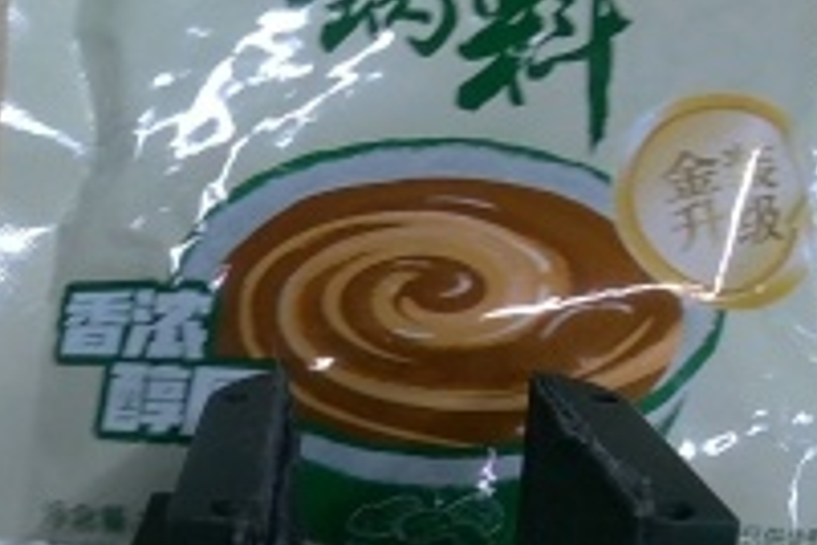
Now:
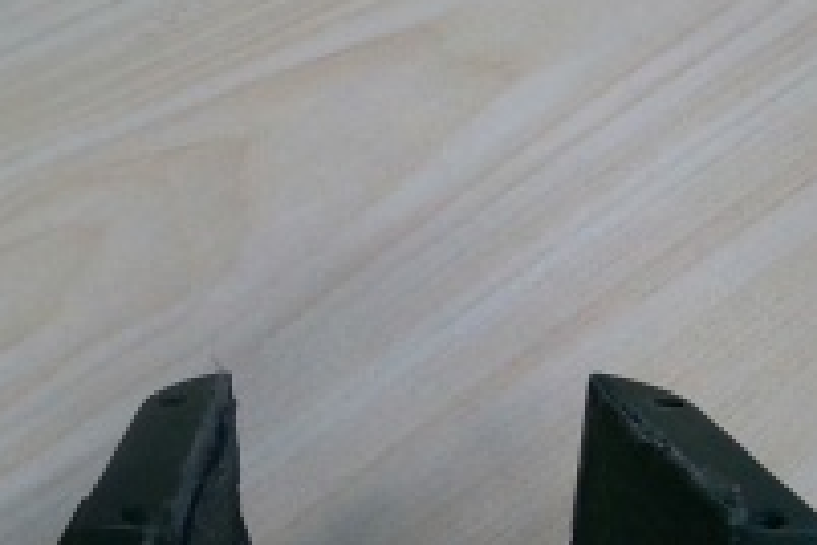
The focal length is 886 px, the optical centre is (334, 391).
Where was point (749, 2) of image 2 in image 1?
hidden
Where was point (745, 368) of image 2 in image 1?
hidden
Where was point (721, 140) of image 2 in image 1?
hidden
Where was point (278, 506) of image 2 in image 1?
out of view
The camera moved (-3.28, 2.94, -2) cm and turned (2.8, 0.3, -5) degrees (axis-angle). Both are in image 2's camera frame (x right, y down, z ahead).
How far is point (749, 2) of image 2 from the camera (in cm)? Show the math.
In image 1: hidden, so can't triangulate
Depth ~ 17.5 cm
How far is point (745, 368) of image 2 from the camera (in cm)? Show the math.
In image 1: hidden, so can't triangulate
Depth ~ 14.2 cm
